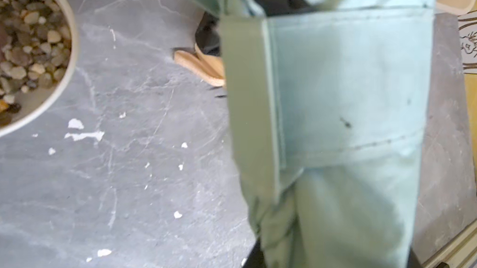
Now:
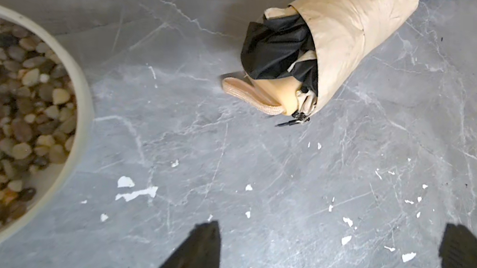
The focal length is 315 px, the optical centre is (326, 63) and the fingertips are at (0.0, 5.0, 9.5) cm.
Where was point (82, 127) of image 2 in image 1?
[73, 63]
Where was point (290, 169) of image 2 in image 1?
[222, 135]
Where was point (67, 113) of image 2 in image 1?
[57, 51]
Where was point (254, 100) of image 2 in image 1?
[201, 71]
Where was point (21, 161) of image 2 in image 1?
[17, 81]
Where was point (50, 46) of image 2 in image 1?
out of view
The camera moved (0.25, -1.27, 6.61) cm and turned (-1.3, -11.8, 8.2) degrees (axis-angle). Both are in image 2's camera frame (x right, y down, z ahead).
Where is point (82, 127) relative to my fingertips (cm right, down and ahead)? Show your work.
Same point in image 1: (73, 63)
Lens distortion: small
Corrected for the turn = (73, 63) rotated by (1.3, 11.8, -8.2) degrees = (167, 84)
Parallax in x = 167 - 82 = 85 px
Pixels from centre = 167 - 326 = -159 px
Depth = (focal length × move right - pixels from centre × move ahead) / parallax = (315 × 0.25 - (-159) × 6.61) / 85 = (78.75 - (-1050.99)) / 85 = 1129.74 / 85 = 13.3 cm
Right of the camera = (x - centre x) × depth / focal length = (82 - 326) × 13.3 / 315 = -10.3 cm
Down from the camera = (y - centre y) × depth / focal length = (127 - 63) × 13.3 / 315 = 2.7 cm
From the fingertips = (right, down, depth) - fingertips = (-10.3, 2.7, 13.3) - (0.0, 5.0, 9.5) = (-10.3, -2.3, 3.8) cm
Would the fingertips close on that exact spot? no
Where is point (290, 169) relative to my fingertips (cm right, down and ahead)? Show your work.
Same point in image 1: (222, 135)
Lens distortion: small
Corrected for the turn = (222, 135) rotated by (1.3, 11.8, -8.2) degrees = (301, 134)
Parallax in y = 134 - 169 = -35 px
Pixels from centre = 134 - 63 = 71 px
Depth = (focal length × move down - pixels from centre × move ahead) / parallax = (315 × (-1.27) - 71 × 6.61) / (-35) = (-400.05 - 469.31) / (-35) = -869.36 / (-35) = 24.8 cm
Right of the camera ≈ -2.8 cm
Down from the camera ≈ 7.8 cm
From the fingertips = (right, down, depth) - fingertips = (-2.8, 7.8, 24.8) - (0.0, 5.0, 9.5) = (-2.8, 2.8, 15.3) cm
Would the fingertips close on that exact spot? no
